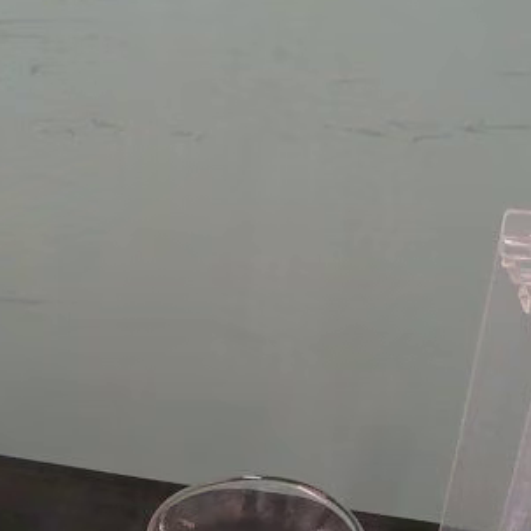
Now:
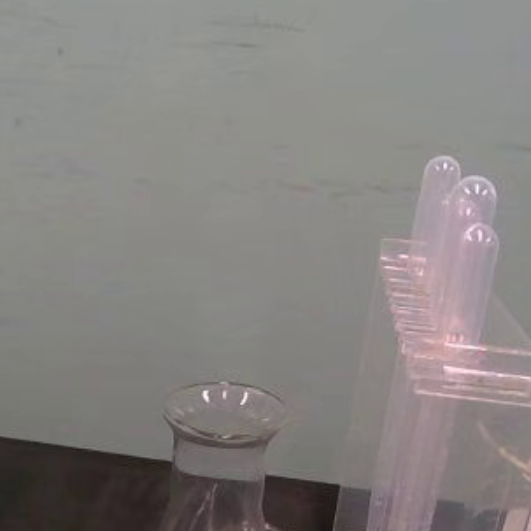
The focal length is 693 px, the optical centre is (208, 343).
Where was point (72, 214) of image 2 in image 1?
[103, 177]
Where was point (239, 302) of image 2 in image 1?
[301, 274]
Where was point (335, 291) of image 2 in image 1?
[419, 259]
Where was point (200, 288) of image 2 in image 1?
[255, 259]
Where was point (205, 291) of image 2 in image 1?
[261, 263]
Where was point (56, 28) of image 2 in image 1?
out of view
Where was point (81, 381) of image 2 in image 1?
[123, 366]
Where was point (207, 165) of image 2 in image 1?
[259, 111]
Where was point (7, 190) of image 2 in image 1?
[29, 151]
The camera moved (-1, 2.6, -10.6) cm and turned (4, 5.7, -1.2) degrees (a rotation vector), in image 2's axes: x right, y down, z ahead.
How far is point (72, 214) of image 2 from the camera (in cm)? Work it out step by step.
Same point in image 1: (103, 177)
Lens distortion: small
Without the rotation = (103, 177) rotated by (-4, -5.7, 1.2) degrees = (36, 222)
Parallax in x = 36 − 72 = -36 px
Pixels from centre = 36 − 208 = -172 px
Depth = (focal length × move right − pixels from centre × move ahead) ÷ parallax = (693 × (-1) − (-172) × (-10.6)) ÷ (-36) = (-693 − 1823.2) ÷ (-36) = -2516.2 ÷ (-36) = 69.9 cm
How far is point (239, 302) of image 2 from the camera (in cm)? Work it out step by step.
Same point in image 1: (301, 274)
Lens distortion: small
Without the rotation = (301, 274) rotated by (-4, -5.7, 1.2) degrees = (232, 324)
Parallax in y = 324 − 302 = 22 px
Pixels from centre = 324 − 343 = -19 px
Depth = (focal length × move down − pixels from centre × move ahead) ÷ parallax = (693 × 2.6 − (-19) × (-10.6)) ÷ 22 = (1801.8 − 201.4) ÷ 22 = 1600.4 ÷ 22 = 72.7 cm
